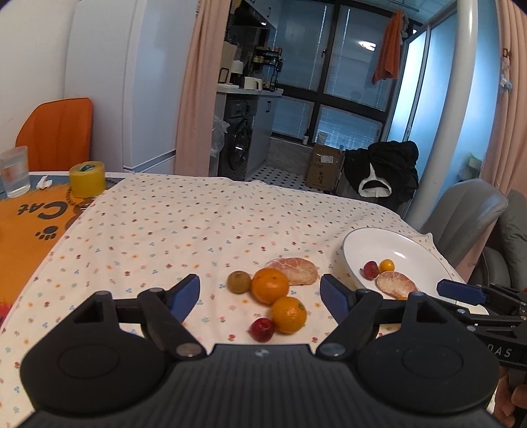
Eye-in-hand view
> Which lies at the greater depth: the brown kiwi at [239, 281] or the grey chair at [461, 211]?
The grey chair lies farther out.
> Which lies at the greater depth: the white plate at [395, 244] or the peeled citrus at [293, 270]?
The white plate lies farther out.
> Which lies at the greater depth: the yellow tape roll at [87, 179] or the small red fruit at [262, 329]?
The yellow tape roll lies farther out.
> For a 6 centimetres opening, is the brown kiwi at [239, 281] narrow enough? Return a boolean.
True
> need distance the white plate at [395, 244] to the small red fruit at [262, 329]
Close to 298 millimetres.
